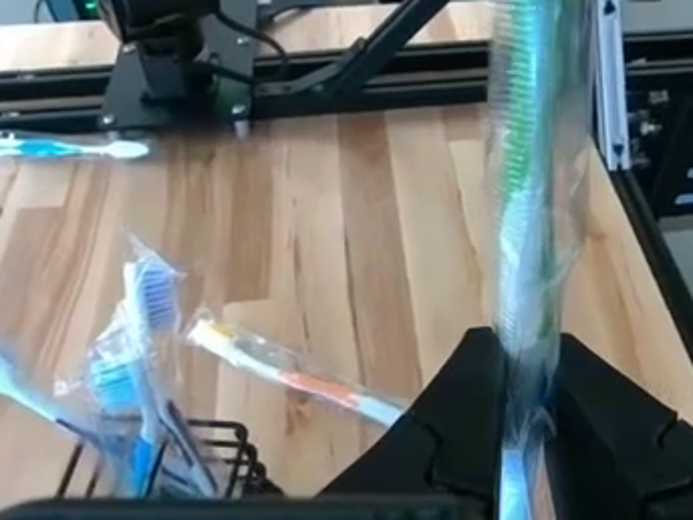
I need to know which is nearer the camera, pixel [131, 365] or pixel [607, 494].
Pixel [607, 494].

Which one's further back, pixel [494, 472] or pixel [17, 162]?
Pixel [17, 162].

Depth of pixel [583, 299] minus depth of pixel [462, 456]?
About 0.389 metres.

please estimate depth for pixel [591, 369]
About 0.085 metres.

